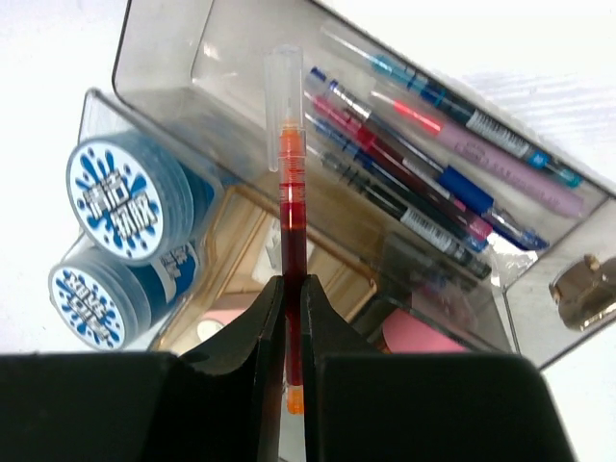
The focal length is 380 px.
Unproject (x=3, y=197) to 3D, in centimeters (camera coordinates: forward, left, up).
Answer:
(31.9, 26.0, 3.1)

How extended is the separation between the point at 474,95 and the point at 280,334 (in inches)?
6.03

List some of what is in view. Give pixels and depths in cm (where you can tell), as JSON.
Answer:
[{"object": "clear tray", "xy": [241, 58]}, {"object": "orange pen", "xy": [292, 211], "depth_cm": 13.5}]

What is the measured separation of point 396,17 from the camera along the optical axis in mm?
174

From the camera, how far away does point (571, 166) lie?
179 millimetres

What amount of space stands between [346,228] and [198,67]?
124 mm

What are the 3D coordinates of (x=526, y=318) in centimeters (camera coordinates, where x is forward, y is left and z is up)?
(18.9, -10.8, -4.2)

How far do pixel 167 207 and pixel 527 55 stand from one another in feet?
0.568

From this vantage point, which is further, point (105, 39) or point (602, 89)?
point (105, 39)

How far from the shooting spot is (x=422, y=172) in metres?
0.193

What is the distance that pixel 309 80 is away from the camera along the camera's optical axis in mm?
196

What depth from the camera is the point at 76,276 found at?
215 mm

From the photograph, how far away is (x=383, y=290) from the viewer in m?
0.166

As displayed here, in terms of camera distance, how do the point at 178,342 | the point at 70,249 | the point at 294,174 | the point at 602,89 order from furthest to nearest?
the point at 70,249
the point at 178,342
the point at 602,89
the point at 294,174

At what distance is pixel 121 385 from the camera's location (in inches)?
1.25

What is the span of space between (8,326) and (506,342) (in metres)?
0.489

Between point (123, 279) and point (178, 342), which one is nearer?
point (123, 279)

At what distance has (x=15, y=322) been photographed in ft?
1.329
